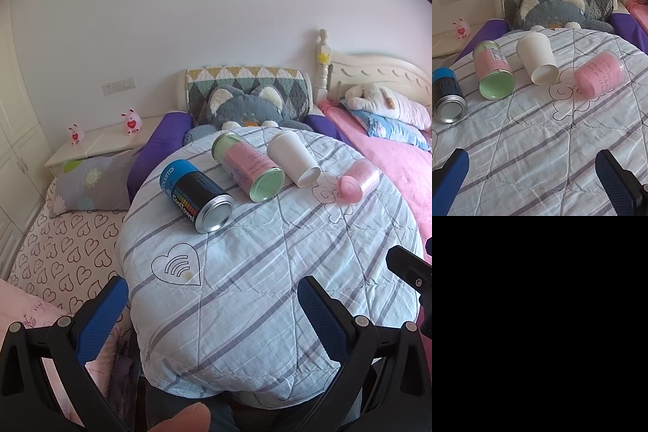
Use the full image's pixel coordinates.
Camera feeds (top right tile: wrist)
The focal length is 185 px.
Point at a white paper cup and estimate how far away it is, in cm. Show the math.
Pixel: (538, 58)
Edges: (523, 65), (552, 51)
Span in pixels = sqrt((552 - 523)**2 + (65 - 51)**2) = 32 px
Real span ~ 6.1 cm
Depth = focal length * real span / span in pixels = 185 * 6.1 / 32 = 35.3 cm
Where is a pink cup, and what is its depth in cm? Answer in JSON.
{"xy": [600, 76], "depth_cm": 26.5}
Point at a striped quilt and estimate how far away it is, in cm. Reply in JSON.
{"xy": [549, 153], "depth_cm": 24.7}
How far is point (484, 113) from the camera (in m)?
0.324
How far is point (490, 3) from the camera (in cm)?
123.8
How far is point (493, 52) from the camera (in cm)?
34.8
